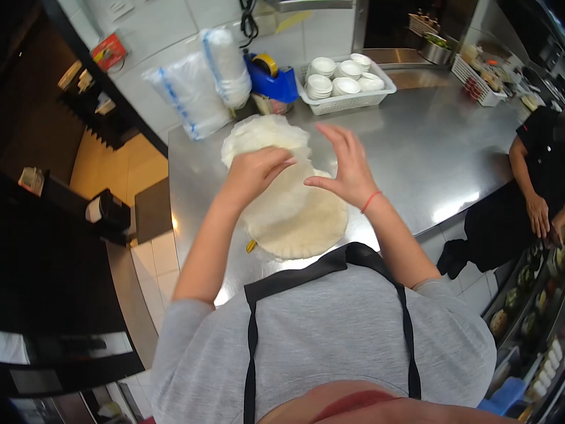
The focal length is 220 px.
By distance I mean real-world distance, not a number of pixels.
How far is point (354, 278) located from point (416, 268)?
0.458ft

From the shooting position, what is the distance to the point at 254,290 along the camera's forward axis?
9.97 inches

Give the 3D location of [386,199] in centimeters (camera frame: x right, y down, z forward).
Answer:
(16.3, -2.1, 31.4)

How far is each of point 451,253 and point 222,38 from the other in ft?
6.08

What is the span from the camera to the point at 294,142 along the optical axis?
40.5cm

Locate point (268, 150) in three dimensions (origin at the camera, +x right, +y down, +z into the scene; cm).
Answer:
(-2.0, -8.7, 30.0)

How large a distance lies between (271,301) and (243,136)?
0.34 m

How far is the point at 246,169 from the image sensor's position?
29.6 centimetres

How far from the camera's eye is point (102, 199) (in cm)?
126.0

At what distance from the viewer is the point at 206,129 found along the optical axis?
2.152 feet

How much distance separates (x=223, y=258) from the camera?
0.33m

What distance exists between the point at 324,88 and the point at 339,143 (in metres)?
0.39

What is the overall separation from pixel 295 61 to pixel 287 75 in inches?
7.30

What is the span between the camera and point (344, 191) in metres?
0.32

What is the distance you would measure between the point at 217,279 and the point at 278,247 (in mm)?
206

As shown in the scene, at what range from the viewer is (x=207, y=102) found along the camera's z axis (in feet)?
1.84

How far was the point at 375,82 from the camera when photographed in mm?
561

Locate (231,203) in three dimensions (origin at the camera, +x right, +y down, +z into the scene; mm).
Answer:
(-74, -13, 307)
